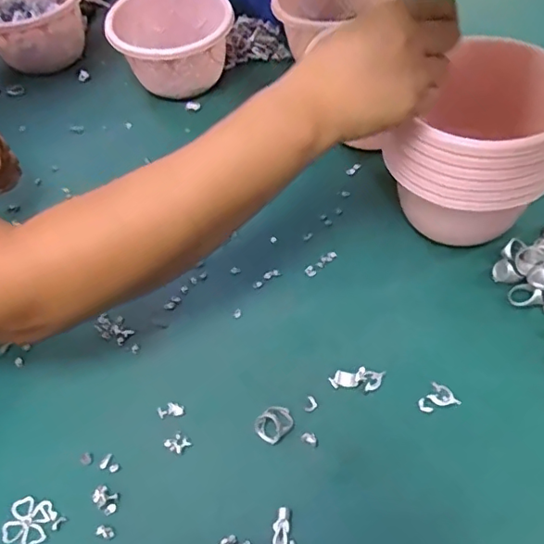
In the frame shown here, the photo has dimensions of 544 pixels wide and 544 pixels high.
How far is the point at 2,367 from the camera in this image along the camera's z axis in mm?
481

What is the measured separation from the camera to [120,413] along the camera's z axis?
44.0 cm

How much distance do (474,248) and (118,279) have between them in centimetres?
32.6

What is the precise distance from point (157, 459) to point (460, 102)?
39.9 centimetres

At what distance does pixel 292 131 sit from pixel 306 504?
10.27 inches

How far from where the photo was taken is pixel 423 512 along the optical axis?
374 millimetres

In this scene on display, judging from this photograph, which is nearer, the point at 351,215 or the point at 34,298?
the point at 34,298

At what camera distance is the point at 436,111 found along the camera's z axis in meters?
0.498

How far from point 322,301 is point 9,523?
0.977 ft

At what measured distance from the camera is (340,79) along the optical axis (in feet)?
1.189

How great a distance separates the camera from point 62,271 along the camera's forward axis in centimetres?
34.4

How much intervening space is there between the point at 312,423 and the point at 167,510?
0.407 feet

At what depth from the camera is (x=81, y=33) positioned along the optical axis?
74.9 centimetres

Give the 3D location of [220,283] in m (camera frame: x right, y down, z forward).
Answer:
(-0.049, 0.011, 0.520)

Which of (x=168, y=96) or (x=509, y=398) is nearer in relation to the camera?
(x=509, y=398)

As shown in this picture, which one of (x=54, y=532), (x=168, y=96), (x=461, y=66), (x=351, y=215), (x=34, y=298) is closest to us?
(x=34, y=298)

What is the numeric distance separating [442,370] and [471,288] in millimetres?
90

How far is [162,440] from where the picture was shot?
426 millimetres

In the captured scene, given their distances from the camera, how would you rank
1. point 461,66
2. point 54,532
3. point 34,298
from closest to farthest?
point 34,298, point 54,532, point 461,66

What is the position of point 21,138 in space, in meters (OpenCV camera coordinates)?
(-0.304, -0.162, 0.685)

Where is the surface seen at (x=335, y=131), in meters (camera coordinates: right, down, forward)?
(0.044, -0.097, 0.382)

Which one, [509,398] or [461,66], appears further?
[461,66]

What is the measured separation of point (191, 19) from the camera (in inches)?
28.32
